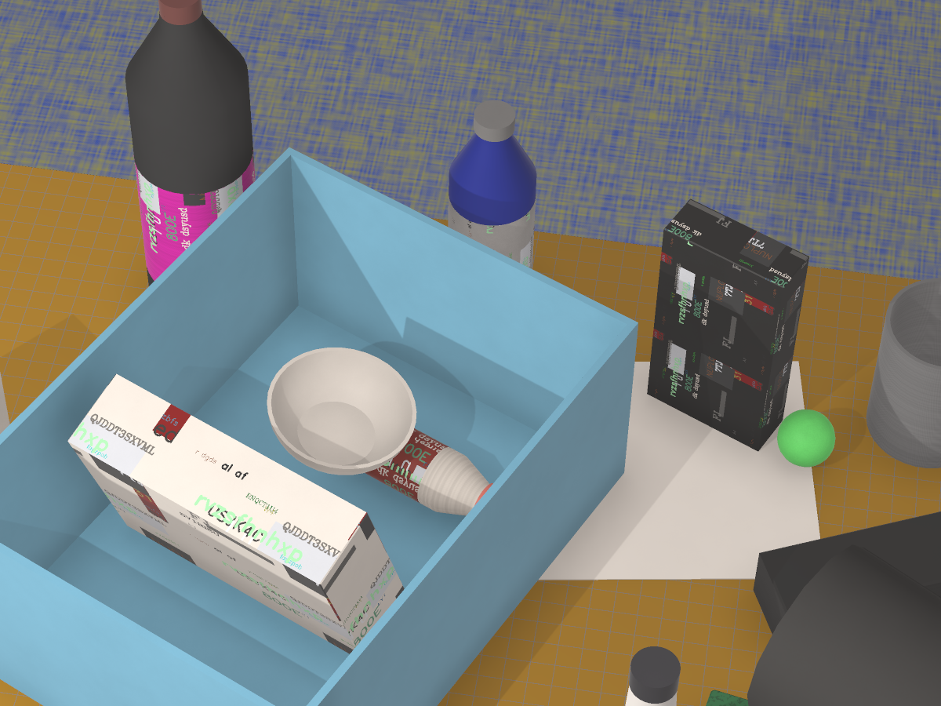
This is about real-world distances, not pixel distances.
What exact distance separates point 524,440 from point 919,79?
1.526m

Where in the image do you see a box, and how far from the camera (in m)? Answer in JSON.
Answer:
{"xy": [237, 514], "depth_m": 1.793}

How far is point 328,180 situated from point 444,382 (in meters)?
0.190

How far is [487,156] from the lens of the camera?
1975mm

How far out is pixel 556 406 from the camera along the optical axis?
1.998 meters

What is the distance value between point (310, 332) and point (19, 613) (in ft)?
1.292

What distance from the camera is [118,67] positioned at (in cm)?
339.6

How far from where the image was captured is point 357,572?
5.941 feet

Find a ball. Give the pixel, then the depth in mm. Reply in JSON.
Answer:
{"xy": [806, 438], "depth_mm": 1988}

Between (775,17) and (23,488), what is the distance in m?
1.831

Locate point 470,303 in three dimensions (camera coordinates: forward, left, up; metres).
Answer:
(1.974, 0.000, 0.036)

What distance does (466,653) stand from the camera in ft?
6.178

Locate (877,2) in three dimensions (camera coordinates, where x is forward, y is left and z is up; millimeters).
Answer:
(3493, -524, 450)

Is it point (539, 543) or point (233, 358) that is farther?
point (233, 358)

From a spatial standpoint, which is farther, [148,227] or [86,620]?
[148,227]

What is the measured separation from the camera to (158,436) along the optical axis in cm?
182.7

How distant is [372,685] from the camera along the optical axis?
1.746 meters

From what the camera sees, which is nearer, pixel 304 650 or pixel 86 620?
pixel 86 620

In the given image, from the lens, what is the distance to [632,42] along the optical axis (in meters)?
3.438
